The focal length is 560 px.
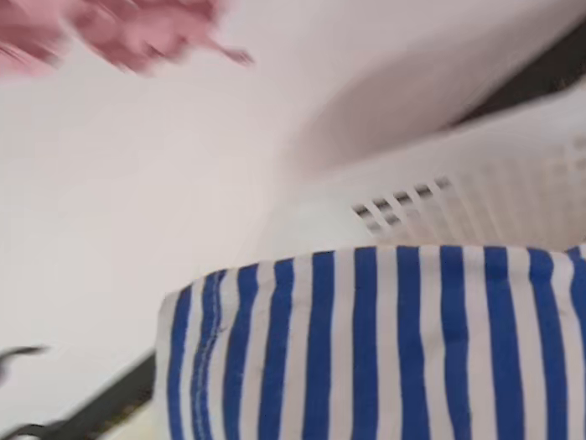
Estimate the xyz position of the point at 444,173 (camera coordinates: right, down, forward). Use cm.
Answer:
(7.5, -2.2, 27.3)

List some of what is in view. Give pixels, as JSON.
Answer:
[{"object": "striped cloth", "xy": [440, 437]}]

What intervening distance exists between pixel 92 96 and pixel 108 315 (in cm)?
16.5

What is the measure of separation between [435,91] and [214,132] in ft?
0.480

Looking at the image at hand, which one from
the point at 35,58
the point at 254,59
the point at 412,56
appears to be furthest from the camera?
the point at 412,56

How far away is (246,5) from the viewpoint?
1.007ft

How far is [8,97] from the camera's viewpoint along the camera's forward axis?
0.303 metres

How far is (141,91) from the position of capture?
1.060 feet

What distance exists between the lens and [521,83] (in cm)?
38.6

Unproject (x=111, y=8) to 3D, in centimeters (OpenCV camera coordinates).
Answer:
(-7.3, -8.3, 29.0)

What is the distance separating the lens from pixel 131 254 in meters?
0.399

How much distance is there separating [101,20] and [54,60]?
0.027 meters

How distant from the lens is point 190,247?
41.3 cm

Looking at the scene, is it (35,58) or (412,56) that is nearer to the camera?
(35,58)

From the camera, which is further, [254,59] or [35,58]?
[254,59]

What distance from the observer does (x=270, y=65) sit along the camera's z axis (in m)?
0.336

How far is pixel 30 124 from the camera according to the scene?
31.7cm

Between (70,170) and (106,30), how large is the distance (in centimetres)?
7.8
